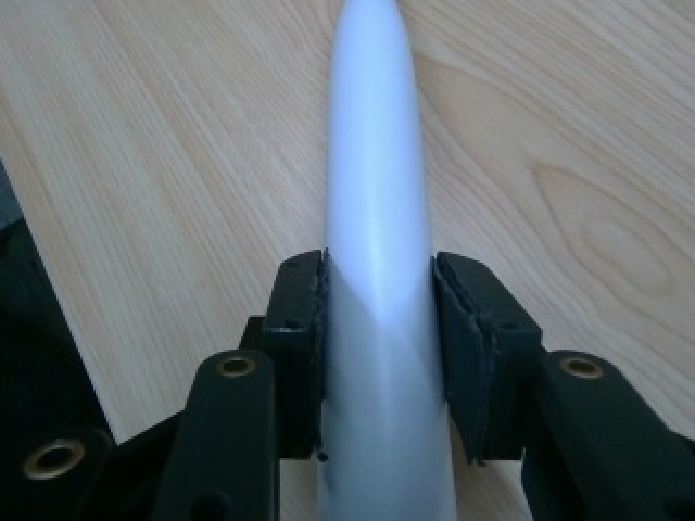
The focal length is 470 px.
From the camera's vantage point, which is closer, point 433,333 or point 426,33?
point 433,333

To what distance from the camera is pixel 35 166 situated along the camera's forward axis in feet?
0.488

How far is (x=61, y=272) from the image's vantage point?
133 mm

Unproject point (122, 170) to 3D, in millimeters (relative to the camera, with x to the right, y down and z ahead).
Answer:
(-70, -28, 145)

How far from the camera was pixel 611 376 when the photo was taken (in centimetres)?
6.7

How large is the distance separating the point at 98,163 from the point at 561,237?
13.8 cm

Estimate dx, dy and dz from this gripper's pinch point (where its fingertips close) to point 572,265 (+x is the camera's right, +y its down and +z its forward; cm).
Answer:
(5.0, -0.5, 0.7)

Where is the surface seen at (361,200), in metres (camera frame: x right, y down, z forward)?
(0.003, -0.012, 0.096)

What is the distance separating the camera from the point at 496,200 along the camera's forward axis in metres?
0.128

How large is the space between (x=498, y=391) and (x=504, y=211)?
68mm

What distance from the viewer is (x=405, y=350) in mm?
85

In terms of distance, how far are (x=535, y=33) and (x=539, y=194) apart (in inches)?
2.30

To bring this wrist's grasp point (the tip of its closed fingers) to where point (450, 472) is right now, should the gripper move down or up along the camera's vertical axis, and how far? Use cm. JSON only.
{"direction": "down", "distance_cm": 3.1}

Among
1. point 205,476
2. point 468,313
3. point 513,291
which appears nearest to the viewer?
point 205,476

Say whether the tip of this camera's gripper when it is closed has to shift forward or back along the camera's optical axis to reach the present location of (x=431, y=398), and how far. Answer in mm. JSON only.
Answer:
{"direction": "back", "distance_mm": 29}

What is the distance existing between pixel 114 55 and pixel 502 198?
14.1 cm

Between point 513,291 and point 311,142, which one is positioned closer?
point 513,291

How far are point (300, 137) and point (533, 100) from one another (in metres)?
0.069

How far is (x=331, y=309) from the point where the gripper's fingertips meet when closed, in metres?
0.023

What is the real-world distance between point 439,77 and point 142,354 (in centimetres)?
11.8

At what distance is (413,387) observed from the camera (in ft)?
0.271

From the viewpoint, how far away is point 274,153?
141 mm

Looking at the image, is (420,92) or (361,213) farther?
(420,92)

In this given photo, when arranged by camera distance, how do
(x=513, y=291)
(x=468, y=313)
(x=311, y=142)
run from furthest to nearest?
(x=311, y=142)
(x=513, y=291)
(x=468, y=313)

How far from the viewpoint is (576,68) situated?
0.466 feet

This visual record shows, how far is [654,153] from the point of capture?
0.424 feet

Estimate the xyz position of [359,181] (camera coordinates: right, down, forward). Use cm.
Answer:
(0.2, -1.6, 9.8)
